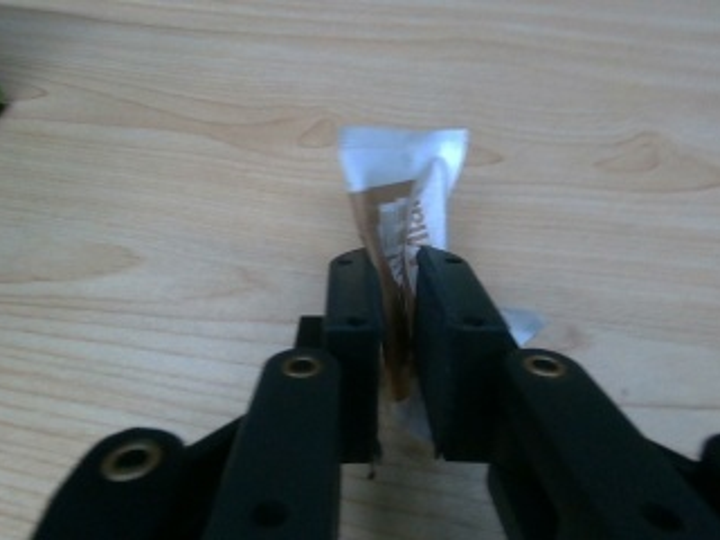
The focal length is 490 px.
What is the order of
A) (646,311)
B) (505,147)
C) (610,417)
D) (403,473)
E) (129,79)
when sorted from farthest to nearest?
1. (129,79)
2. (505,147)
3. (646,311)
4. (403,473)
5. (610,417)

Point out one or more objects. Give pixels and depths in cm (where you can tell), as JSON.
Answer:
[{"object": "sachet", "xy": [408, 203]}, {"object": "worktop", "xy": [151, 293], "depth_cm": 12.7}]

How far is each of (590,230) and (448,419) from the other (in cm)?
8.5

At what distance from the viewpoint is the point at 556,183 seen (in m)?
0.15

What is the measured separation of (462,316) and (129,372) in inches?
3.23

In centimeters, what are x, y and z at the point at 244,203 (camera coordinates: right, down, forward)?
(-3.4, -2.0, 14.4)

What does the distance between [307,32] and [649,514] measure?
19.3 cm

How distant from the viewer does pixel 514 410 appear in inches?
2.66

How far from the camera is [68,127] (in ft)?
0.54

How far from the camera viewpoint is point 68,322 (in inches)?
4.81

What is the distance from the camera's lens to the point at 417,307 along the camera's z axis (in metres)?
0.10

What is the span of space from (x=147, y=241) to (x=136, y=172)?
29 mm

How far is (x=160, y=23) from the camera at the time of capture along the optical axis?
0.20m

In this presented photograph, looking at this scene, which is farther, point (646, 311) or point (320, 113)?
point (320, 113)

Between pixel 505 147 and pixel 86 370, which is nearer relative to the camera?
pixel 86 370

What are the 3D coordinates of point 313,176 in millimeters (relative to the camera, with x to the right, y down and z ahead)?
(-14, -29, 150)

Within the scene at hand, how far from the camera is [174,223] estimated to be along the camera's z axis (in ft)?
0.46

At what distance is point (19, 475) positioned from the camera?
0.335ft
